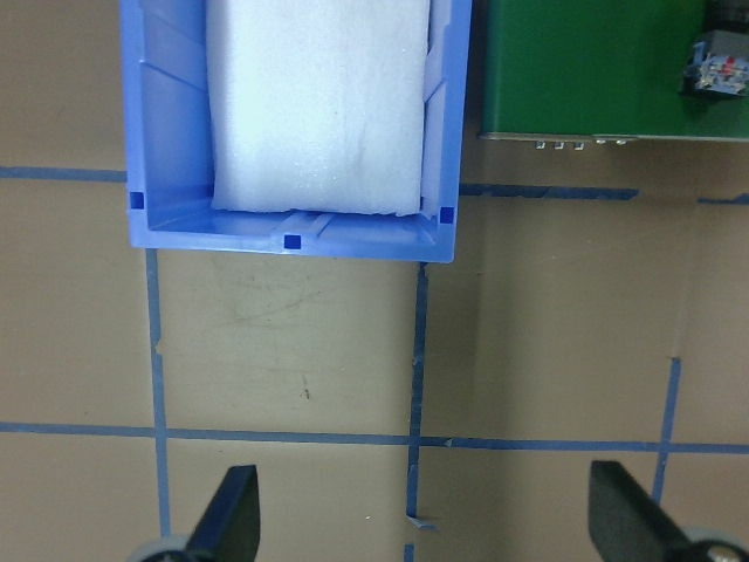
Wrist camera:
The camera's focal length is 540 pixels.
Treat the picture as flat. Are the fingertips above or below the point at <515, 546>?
above
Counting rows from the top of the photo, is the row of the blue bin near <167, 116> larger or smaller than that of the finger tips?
smaller
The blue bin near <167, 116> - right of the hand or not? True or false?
false
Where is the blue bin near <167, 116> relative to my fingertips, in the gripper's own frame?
left 15.1 centimetres, then up 14.3 centimetres, then forward 20.9 centimetres
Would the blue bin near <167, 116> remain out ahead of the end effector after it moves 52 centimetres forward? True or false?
false
